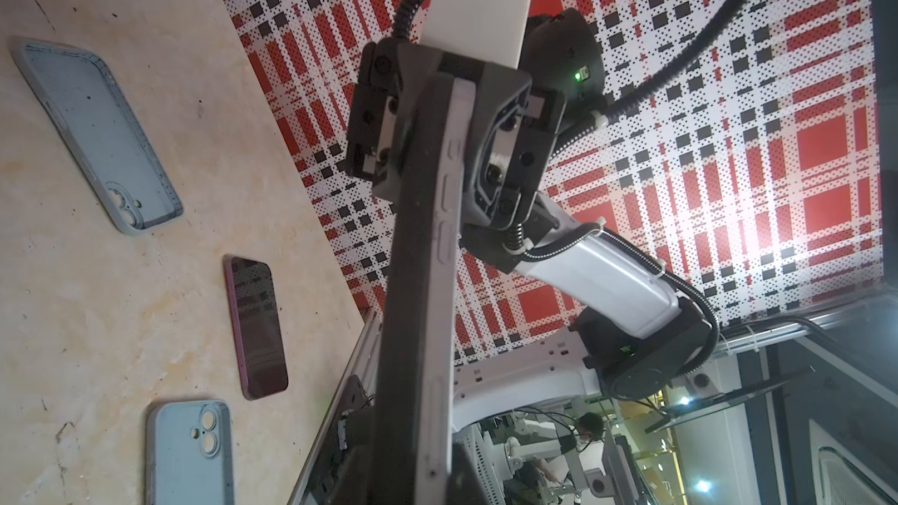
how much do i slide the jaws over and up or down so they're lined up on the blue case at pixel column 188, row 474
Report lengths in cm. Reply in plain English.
Needs 16.9 centimeters to the left and 19.1 centimeters down to point at the blue case at pixel column 188, row 474.

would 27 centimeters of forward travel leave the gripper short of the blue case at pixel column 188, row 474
no

